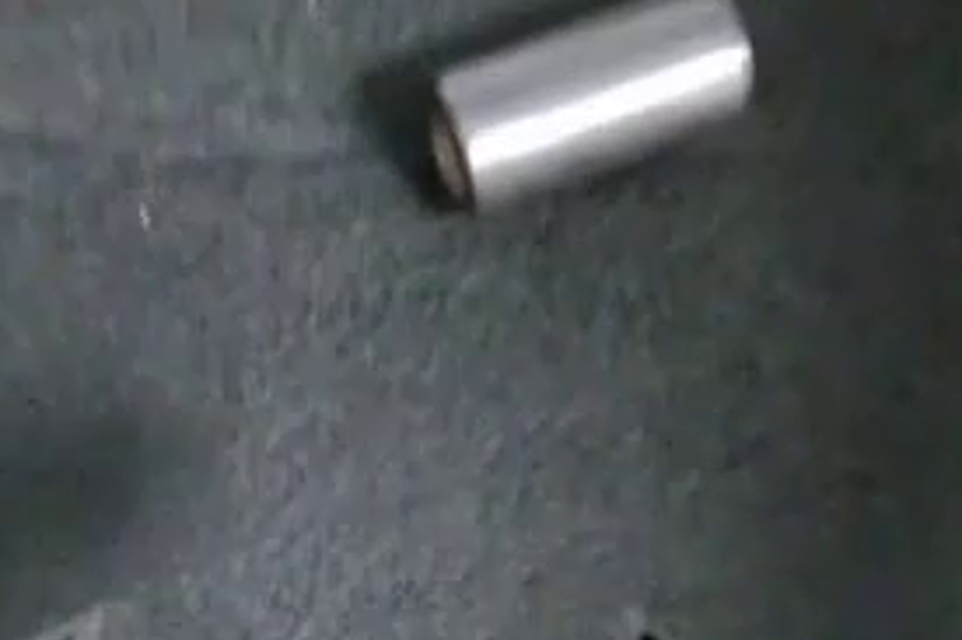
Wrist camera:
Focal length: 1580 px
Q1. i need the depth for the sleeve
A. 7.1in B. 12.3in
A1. A.

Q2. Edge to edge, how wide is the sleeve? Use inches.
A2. 0.7in

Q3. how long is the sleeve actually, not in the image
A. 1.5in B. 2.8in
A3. A.

